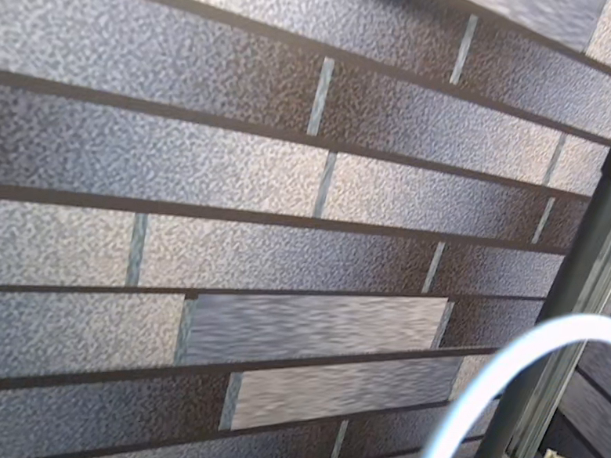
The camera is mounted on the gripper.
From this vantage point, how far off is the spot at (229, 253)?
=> roughly 0.572 m
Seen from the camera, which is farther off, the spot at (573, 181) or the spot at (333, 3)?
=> the spot at (573, 181)
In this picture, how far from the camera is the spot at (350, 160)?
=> roughly 0.579 m
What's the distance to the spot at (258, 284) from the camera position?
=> roughly 0.600 m
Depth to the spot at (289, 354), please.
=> roughly 0.657 m
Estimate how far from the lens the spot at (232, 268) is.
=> roughly 0.581 m
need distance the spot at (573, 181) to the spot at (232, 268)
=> roughly 0.497 m
